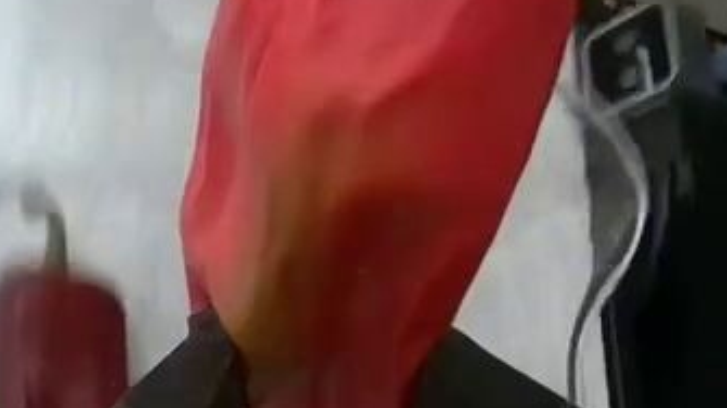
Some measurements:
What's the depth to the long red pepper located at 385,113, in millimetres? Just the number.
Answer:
71
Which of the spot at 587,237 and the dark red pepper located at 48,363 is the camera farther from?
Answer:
spot at 587,237
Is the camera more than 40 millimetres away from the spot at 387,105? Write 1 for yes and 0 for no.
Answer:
1
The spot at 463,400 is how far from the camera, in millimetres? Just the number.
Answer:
79
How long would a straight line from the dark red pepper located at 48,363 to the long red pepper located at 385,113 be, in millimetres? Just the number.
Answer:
142
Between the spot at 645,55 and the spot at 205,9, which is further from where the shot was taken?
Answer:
spot at 645,55
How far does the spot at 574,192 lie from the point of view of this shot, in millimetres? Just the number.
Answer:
335
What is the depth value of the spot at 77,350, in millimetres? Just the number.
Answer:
180
